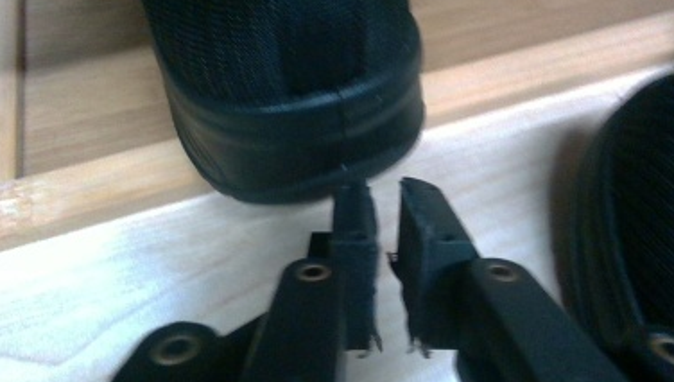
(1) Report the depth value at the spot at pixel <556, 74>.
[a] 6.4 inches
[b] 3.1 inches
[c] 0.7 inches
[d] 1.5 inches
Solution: a
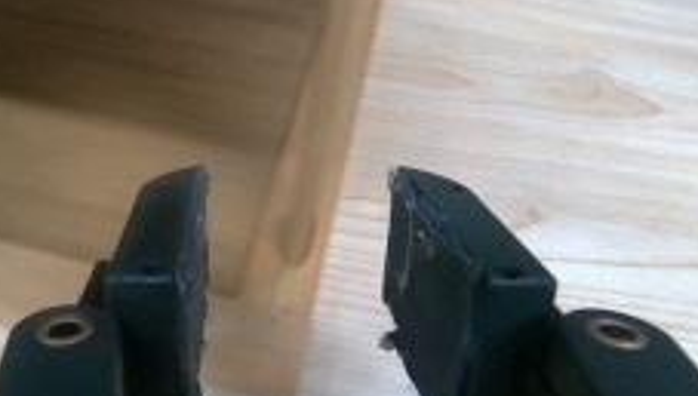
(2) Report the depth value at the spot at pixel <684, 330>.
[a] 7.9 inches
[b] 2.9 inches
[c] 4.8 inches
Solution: a
